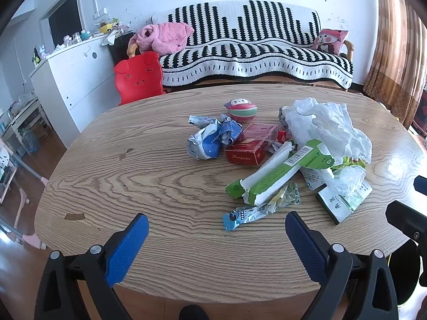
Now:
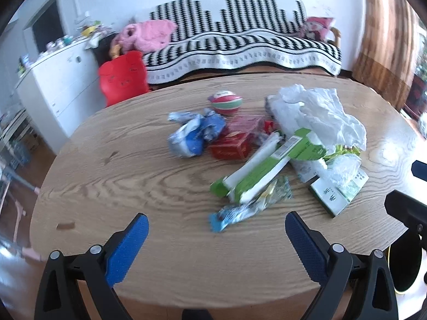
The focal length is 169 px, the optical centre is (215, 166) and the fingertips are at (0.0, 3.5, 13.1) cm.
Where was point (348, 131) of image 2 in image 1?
[355, 144]
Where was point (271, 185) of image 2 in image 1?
[282, 190]
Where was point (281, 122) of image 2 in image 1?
[294, 133]
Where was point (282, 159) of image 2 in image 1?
[294, 167]
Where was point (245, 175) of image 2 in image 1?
[259, 179]
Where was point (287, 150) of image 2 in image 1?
[298, 159]
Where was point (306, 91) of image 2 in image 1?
[319, 105]
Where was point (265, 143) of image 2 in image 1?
[279, 151]
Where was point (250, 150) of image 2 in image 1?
[263, 157]
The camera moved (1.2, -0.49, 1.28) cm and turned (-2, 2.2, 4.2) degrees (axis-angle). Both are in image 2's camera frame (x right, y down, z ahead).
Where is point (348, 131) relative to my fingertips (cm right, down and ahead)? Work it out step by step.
Match in image 1: (355, 144)
Lens distortion: too large to triangulate
Depth ≈ 15.0 cm
Right of the camera ≈ 15.7 cm
Down from the camera ≈ -4.2 cm
Offset = (right, down, depth) - fingertips = (15.7, -4.2, 15.0) - (0.0, 3.5, 13.1) = (15.7, -7.7, 1.9) cm
Is that point where the fingertips would close? no
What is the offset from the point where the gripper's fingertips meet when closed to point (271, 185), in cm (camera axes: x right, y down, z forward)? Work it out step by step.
Match in image 1: (282, 190)
Lens distortion: small
Corrected for the turn = (282, 190) rotated by (2, -2.2, -4.2) degrees = (276, 179)
Disparity in y = 179 - 185 = -6 px, too small to triangulate
Depth ≈ 18.7 cm
Right of the camera ≈ 6.6 cm
Down from the camera ≈ 2.2 cm
Offset = (right, down, depth) - fingertips = (6.6, 2.2, 18.7) - (0.0, 3.5, 13.1) = (6.6, -1.3, 5.6) cm
Is that point where the fingertips would close? no
